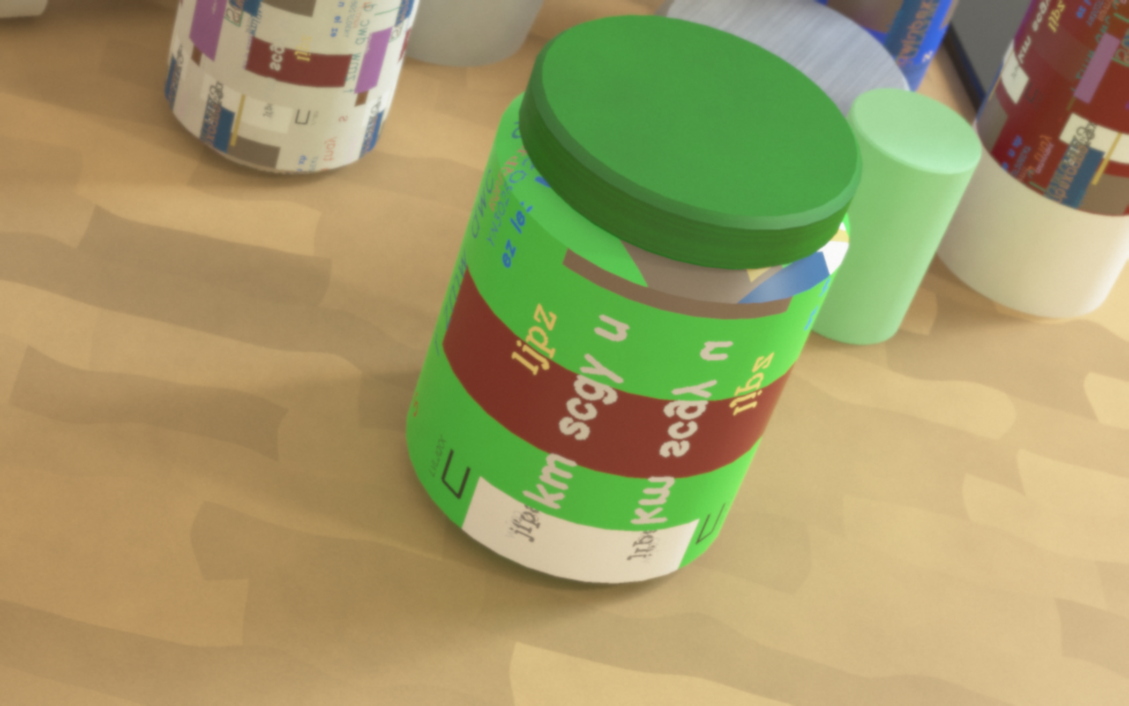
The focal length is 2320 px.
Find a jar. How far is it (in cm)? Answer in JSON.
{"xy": [631, 296], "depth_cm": 50.0}
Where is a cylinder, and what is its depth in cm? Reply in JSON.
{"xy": [895, 209], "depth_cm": 63.4}
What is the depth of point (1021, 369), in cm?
68.0
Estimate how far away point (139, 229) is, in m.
0.618
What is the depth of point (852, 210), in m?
0.640
